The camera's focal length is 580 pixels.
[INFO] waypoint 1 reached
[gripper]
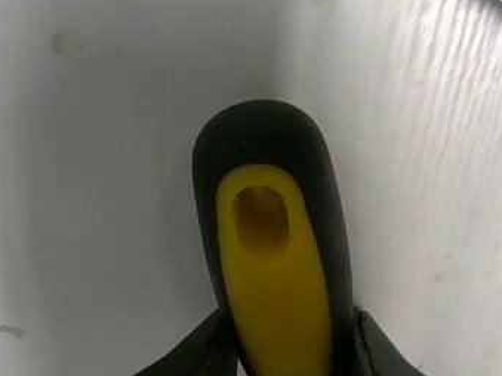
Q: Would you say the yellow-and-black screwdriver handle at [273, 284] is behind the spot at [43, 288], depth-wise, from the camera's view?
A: no
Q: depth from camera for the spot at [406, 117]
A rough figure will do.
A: It's 5 in away.
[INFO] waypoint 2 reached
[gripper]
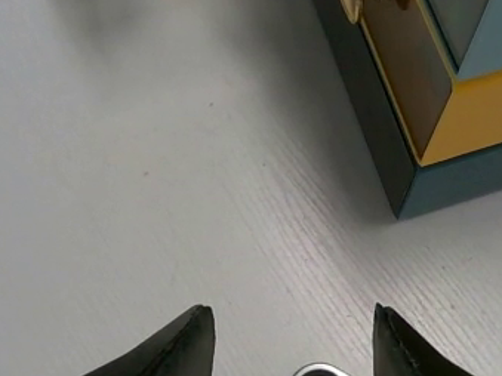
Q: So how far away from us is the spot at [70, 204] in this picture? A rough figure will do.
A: Maybe 14 in.
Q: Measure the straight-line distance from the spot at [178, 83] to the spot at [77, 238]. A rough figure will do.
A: About 5 in.
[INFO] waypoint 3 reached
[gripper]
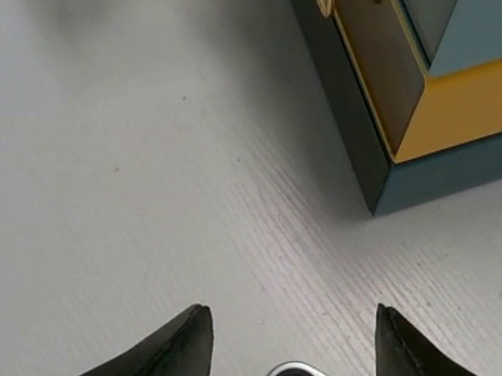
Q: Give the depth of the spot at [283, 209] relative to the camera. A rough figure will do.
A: About 13 in from the camera.
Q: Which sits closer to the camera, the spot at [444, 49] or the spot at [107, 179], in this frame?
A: The spot at [444, 49] is nearer the lens.
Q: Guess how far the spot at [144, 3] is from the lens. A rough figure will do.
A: Maybe 16 in.
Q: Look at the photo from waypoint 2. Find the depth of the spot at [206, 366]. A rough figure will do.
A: Its depth is about 6 in.
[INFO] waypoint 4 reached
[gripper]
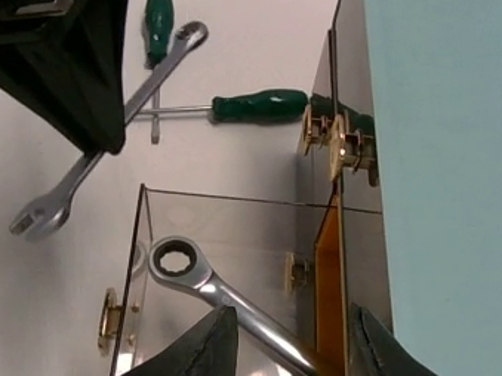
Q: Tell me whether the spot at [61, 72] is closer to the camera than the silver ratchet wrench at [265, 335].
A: yes
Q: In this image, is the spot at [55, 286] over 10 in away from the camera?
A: yes
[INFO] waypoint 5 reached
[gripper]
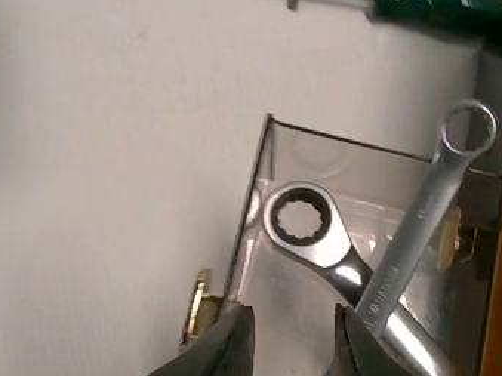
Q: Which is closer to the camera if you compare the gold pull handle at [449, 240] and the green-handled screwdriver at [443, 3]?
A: The gold pull handle, by the look of it.
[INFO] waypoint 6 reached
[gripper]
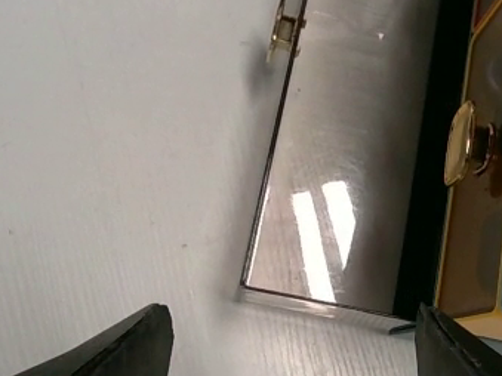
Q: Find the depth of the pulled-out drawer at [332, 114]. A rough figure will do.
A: 16 in or so.
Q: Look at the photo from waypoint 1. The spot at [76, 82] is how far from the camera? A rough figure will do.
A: Close to 5 in.
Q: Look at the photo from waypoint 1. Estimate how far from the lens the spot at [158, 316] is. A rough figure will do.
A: It's 6 in away.
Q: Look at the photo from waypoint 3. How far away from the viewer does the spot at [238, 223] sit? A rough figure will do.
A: Somewhere near 13 in.
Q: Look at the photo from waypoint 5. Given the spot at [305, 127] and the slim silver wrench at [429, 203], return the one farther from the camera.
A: Probably the spot at [305, 127].
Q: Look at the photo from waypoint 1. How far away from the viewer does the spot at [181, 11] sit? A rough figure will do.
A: I'd say 5 in.
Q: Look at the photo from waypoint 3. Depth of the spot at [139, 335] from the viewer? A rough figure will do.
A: About 13 in.
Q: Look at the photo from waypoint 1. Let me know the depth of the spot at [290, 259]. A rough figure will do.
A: Approximately 4 in.
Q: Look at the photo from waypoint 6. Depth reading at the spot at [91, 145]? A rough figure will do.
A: Around 15 in.
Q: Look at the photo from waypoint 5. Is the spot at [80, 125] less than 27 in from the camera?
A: yes
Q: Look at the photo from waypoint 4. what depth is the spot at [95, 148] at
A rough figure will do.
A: 13 in from the camera.
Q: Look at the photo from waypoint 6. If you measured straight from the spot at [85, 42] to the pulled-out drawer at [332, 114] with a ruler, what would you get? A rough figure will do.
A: Around 7 in, point to point.
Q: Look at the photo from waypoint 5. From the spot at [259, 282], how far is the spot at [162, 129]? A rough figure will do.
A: About 5 in apart.
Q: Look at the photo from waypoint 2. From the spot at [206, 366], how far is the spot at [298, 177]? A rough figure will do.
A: About 9 in.
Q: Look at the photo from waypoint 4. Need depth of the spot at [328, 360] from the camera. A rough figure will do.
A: Somewhere near 15 in.
